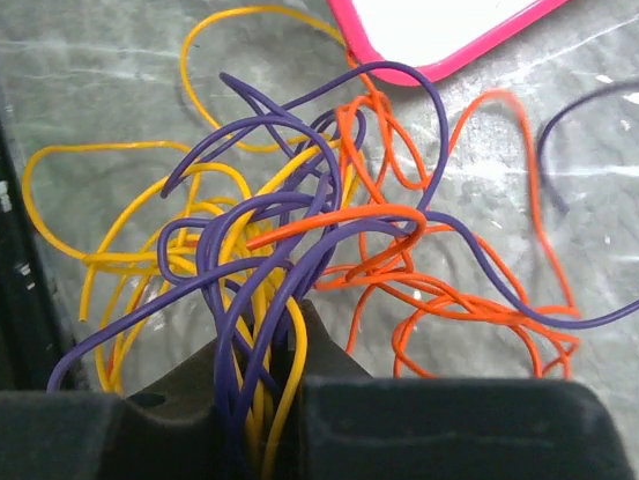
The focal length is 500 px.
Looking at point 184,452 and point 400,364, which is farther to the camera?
point 400,364

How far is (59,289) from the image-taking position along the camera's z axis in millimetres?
173

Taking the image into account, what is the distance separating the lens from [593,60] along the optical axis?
0.18 meters

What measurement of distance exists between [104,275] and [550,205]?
0.16 metres

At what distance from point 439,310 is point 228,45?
0.12m

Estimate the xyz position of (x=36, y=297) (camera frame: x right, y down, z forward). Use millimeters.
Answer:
(-97, 20, 168)

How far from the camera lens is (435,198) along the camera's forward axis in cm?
17.5

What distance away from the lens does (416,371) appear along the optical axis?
17.2 centimetres

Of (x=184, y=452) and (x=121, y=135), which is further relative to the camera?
(x=121, y=135)

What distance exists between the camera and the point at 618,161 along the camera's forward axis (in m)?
0.18

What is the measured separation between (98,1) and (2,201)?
78 millimetres

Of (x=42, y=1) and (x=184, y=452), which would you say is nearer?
(x=184, y=452)

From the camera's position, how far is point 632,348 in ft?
0.57

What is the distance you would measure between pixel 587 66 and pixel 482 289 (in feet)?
0.28

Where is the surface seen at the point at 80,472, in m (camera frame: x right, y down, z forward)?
(-0.015, 0.014, 0.030)

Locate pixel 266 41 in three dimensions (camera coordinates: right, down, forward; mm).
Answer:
(-19, -69, 175)

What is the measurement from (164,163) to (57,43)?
58 millimetres

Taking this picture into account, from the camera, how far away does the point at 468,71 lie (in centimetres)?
17.6

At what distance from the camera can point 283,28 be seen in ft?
0.57

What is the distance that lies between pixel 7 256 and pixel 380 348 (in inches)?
5.22

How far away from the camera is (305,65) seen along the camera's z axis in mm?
175
